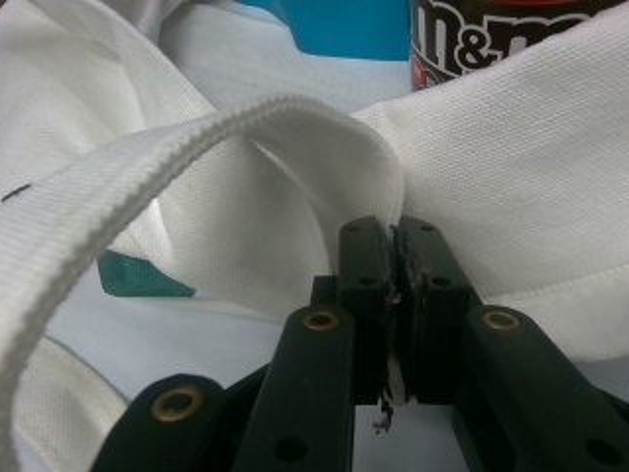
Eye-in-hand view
For this image, determine the depth of the white tote bag at (594, 177). In centimetres, please. No need to be exact. Return JSON.
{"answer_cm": 9}
the camera and the surface at (362, 79) less than 40 cm apart? Return JSON.
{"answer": true}
Let me know the depth of the surface at (604, 260). In centimetres, please. No need to be exact. Return JSON.
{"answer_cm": 10}
What's the camera depth reading for the surface at (199, 260) (centimetres)? No need to be exact. Return JSON.
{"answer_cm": 11}
Compute the norm of the vector from the white tote bag at (594, 177) to the surface at (405, 443). In centimetres, please. No need to be exact. Return JSON.
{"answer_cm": 8}
Checking: how far is the surface at (382, 388) from the surface at (16, 56) (centimetres)? No need to be exact. Return JSON.
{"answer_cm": 17}
